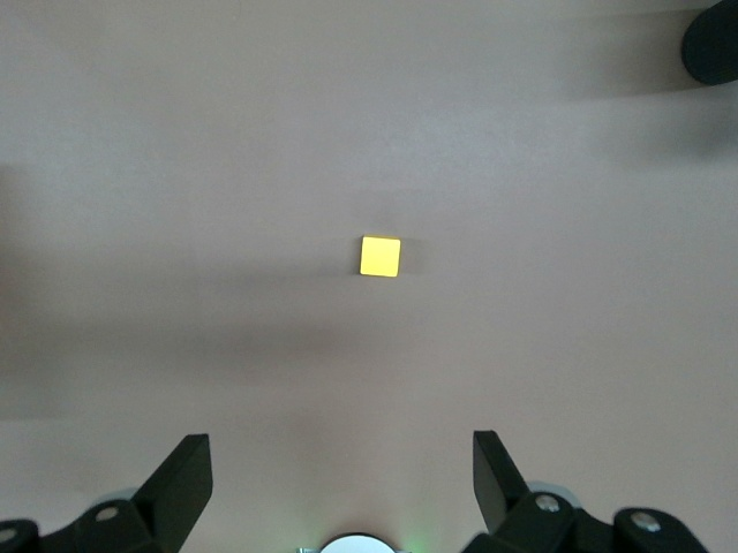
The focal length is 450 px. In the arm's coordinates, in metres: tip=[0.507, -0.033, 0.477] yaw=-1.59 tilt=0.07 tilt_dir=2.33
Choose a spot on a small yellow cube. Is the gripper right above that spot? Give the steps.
Small yellow cube: pixel (381, 250)
Spot straight below the gripper: (376, 270)
Error right in the image ≈ 0.006 m
Error up in the image ≈ 0.026 m
Image right, in the arm's axes = (cos(yaw), sin(yaw)) = (cos(-1.59), sin(-1.59)) = (-0.019, -1.000)
Image up, in the arm's axes = (-sin(yaw), cos(yaw)) = (1.000, -0.019)
Move = error right × image right + error up × image up = 0.006 × (-0.019, -1.000) + 0.026 × (1.000, -0.019) = (0.026, -0.006) m
New position = tip + move = (0.507, -0.033) + (0.026, -0.006) = (0.533, -0.039) m
Distance to move = √(0.026² + (-0.006)²) = 0.027 m
Lined up (within 0.02 m)? 0.027 ≥ 0.02, so no
